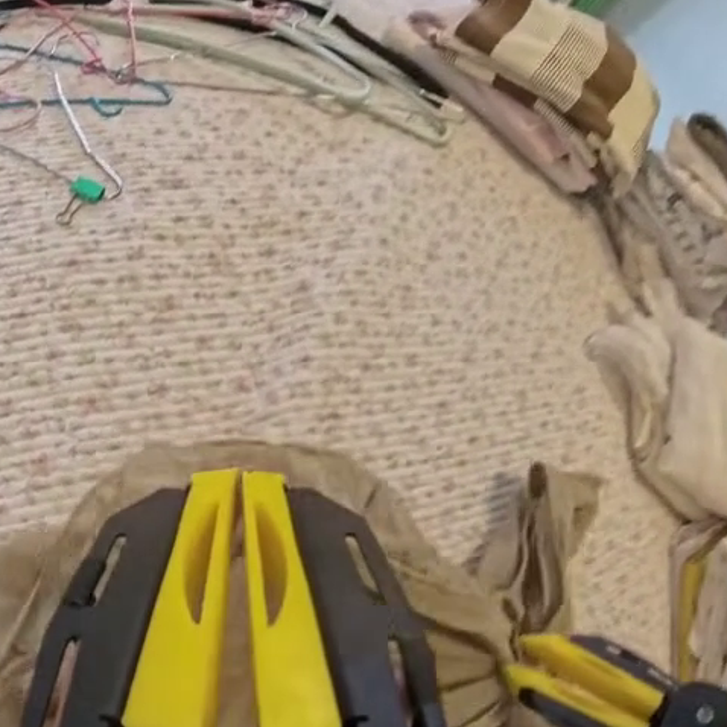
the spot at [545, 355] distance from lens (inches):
19.4
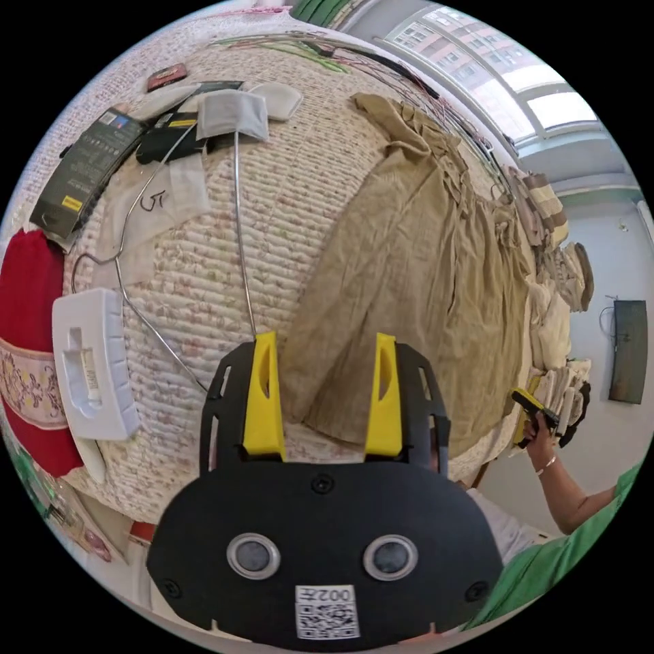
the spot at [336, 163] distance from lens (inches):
7.0
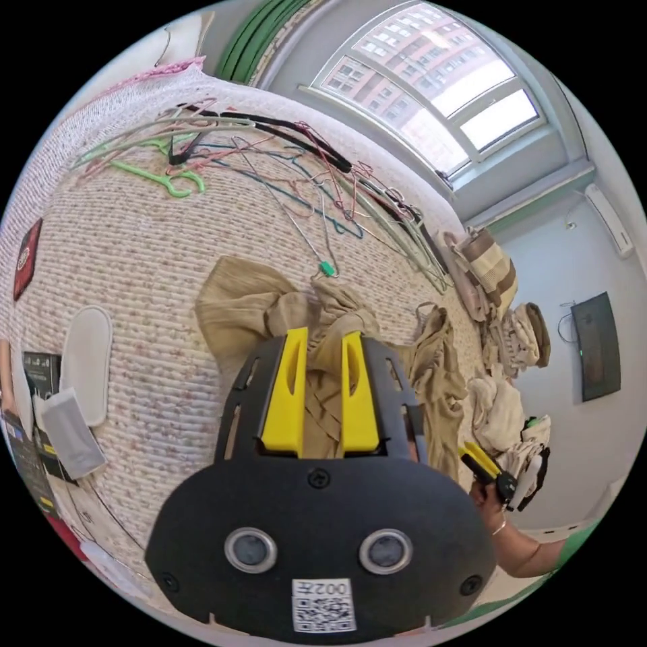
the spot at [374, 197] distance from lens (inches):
18.4
